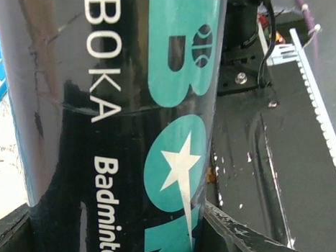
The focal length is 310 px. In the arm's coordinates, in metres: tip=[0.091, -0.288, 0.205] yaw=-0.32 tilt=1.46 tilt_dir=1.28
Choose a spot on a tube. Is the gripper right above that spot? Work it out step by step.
Tube: pixel (122, 133)
Going straight down, the gripper lands at: (122, 204)
Offset right in the image ≈ 0.023 m
Offset up in the image ≈ -0.020 m (measured parallel to the ground, though from here the point appears above the landing spot)
Image right, in the arm's axes = (cos(yaw), sin(yaw)) = (cos(-0.32), sin(-0.32)) = (0.949, -0.315)
Image up, in the arm's axes = (-sin(yaw), cos(yaw)) = (0.315, 0.949)
Move = offset right × image right + offset up × image up = 0.023 × (0.949, -0.315) + (-0.020) × (0.315, 0.949) = (0.016, -0.026) m
Goal = tip + move = (0.091, -0.288) + (0.016, -0.026) = (0.107, -0.314) m
Length of the move = √(0.016² + (-0.026)²) = 0.031 m
Lined up (within 0.02 m)? 0.031 ≥ 0.02, so no
